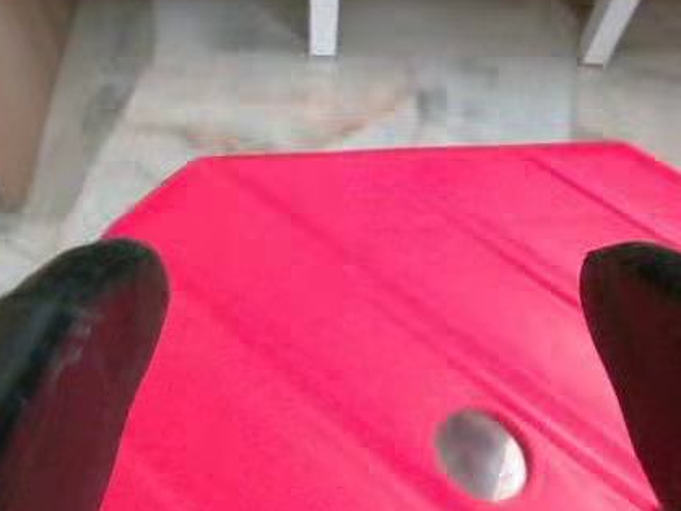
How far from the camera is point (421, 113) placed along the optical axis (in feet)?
2.982

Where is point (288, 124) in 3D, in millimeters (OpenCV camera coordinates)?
(-71, -178, 885)

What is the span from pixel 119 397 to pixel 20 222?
0.788m

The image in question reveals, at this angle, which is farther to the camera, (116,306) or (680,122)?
(680,122)

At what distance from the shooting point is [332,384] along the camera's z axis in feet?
0.746

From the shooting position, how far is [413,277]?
250 mm

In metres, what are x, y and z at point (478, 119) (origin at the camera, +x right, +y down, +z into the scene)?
(0.193, -0.190, 0.910)

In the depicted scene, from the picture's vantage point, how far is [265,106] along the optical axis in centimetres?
90.0

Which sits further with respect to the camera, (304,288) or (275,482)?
(304,288)

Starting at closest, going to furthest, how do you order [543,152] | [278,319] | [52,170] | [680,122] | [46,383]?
[46,383] → [278,319] → [543,152] → [52,170] → [680,122]

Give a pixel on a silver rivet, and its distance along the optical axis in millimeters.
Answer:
(483, 453), 215 millimeters

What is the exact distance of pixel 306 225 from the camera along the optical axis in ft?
0.861

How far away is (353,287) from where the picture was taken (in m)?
0.248

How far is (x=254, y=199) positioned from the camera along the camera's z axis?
26.8 cm

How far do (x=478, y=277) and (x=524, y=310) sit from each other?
21 mm

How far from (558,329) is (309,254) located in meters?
0.097

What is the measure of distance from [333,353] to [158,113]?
73.0cm

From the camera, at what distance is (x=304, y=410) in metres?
0.222
